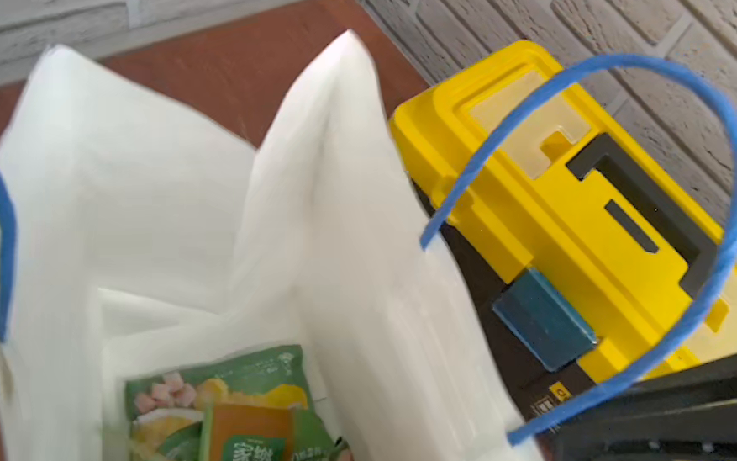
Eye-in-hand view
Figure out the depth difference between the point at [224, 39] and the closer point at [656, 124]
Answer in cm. 12.1
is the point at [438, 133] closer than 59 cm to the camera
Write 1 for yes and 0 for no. 1
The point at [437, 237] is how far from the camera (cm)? 22.4
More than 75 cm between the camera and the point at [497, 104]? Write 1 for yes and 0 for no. 0
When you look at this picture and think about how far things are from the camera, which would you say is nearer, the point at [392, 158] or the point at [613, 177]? point at [392, 158]
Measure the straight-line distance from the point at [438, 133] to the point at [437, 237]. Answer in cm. 16.6
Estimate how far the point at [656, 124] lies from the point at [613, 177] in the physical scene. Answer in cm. 16.0
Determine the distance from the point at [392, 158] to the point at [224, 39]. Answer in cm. 45.5
